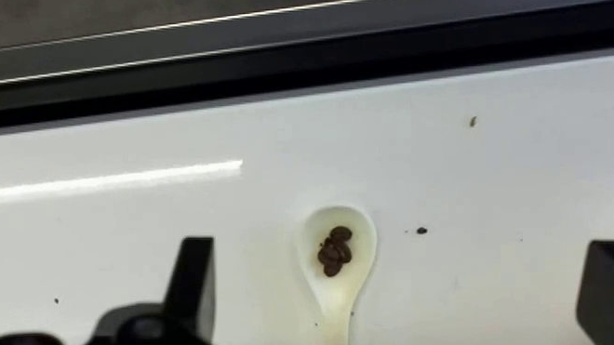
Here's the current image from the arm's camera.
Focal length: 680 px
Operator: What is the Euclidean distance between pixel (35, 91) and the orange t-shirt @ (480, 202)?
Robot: This photo doesn't show any orange t-shirt.
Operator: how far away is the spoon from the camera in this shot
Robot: 0.325 m.
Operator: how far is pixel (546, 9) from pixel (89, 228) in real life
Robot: 0.253 m.
